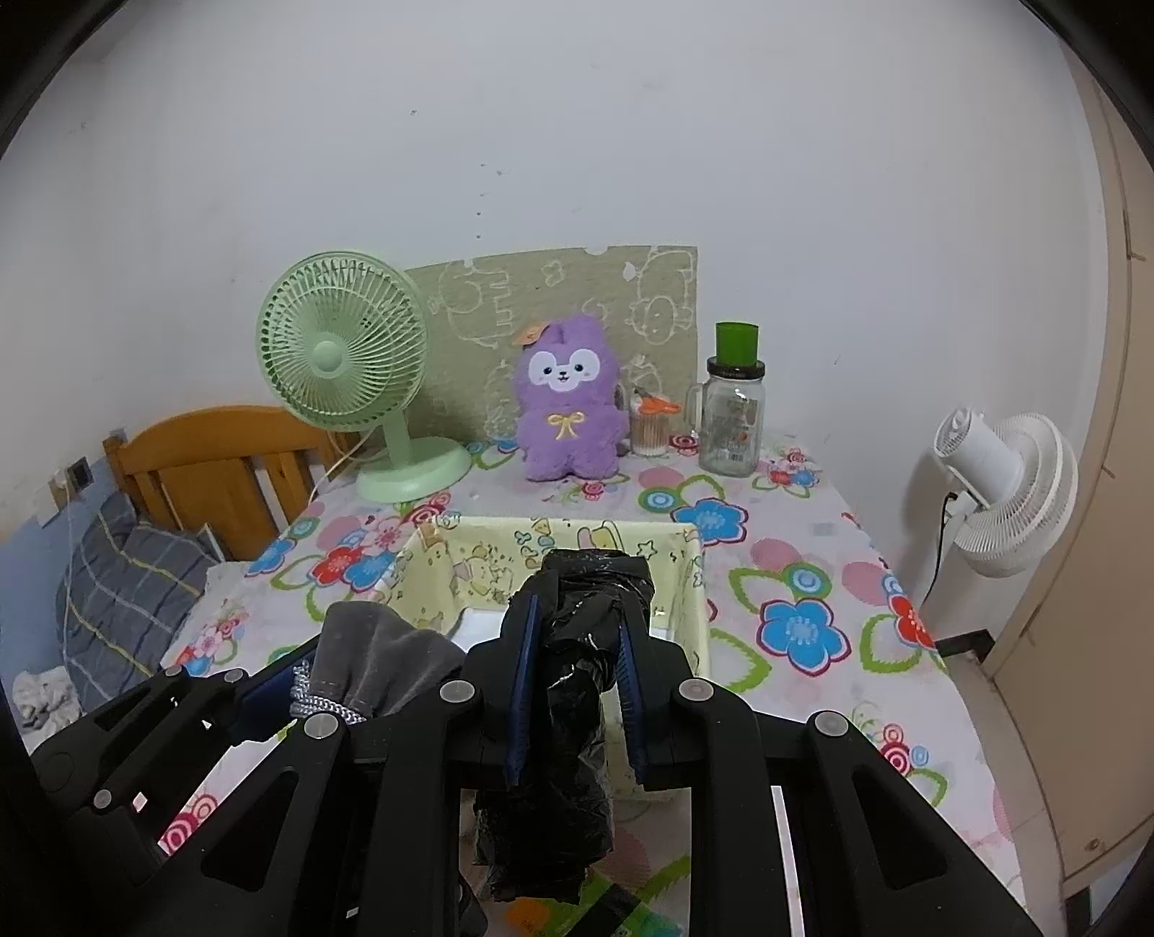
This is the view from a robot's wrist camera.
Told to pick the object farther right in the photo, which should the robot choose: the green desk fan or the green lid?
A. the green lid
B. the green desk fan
A. the green lid
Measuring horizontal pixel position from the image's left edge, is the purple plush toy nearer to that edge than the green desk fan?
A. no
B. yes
A. no
